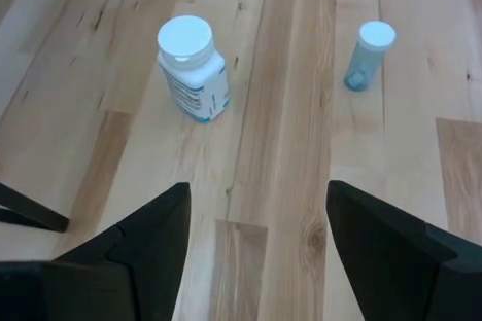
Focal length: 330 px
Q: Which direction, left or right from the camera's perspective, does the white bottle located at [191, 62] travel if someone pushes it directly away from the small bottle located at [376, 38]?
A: left
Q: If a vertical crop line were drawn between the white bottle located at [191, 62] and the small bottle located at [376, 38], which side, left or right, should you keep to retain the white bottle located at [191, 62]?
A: left
